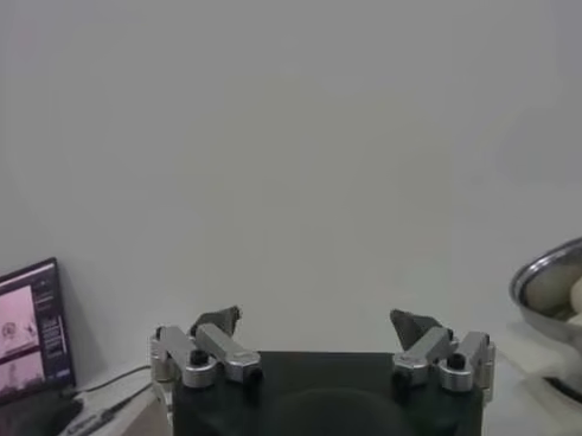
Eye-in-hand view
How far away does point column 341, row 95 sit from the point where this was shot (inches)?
27.4
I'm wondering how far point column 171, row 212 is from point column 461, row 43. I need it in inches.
24.0
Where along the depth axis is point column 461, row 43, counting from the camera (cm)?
64.7
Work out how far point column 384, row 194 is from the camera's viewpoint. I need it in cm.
69.5
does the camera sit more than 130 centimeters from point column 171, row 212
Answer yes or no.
No
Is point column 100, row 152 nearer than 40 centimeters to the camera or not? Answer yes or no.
No
